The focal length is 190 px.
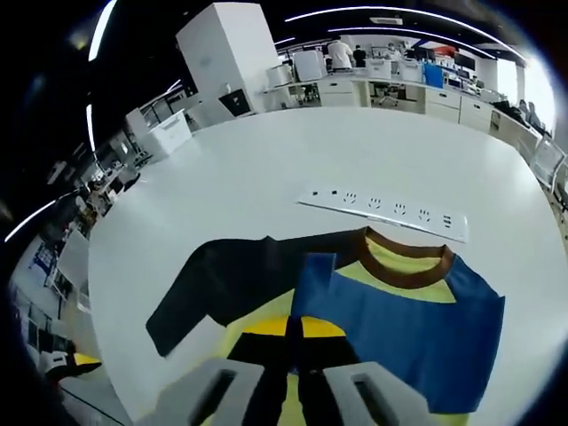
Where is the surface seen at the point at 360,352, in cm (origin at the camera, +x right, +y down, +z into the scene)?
(6.6, 11.9, 14.1)

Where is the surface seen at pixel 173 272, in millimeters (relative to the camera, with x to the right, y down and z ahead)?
(-219, 81, 290)

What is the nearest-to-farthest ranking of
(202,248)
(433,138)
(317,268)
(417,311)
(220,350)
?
(317,268), (417,311), (220,350), (202,248), (433,138)

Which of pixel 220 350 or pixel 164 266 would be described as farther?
pixel 164 266

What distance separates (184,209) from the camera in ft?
1.375

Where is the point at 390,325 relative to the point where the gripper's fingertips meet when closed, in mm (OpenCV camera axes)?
(91, 45, 28)

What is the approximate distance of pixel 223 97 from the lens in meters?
1.732

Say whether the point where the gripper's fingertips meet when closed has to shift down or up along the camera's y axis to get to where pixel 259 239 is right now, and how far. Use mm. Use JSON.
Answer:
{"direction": "up", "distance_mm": 38}

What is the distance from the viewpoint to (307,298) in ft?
0.376

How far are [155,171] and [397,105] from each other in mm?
4038

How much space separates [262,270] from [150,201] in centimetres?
58.4

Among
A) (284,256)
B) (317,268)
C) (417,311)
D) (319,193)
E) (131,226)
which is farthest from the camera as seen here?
(131,226)

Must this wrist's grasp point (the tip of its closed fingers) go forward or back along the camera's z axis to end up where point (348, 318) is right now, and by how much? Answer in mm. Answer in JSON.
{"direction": "forward", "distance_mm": 41}

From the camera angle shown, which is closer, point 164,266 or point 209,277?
point 209,277

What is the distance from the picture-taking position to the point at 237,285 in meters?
0.240

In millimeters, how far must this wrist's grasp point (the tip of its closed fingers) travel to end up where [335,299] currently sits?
75

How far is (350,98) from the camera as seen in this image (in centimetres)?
157.2

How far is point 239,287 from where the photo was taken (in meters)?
0.238

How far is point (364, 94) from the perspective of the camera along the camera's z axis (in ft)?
6.058

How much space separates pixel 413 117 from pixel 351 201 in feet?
1.728

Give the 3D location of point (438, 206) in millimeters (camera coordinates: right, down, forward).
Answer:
(244, -37, 239)

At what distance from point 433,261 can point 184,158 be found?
3.149 feet

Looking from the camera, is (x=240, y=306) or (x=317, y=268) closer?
(x=317, y=268)

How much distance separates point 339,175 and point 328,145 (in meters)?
0.143

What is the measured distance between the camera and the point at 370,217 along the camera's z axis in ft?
0.861

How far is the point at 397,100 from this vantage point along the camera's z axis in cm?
280.9

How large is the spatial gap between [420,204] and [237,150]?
0.552 m
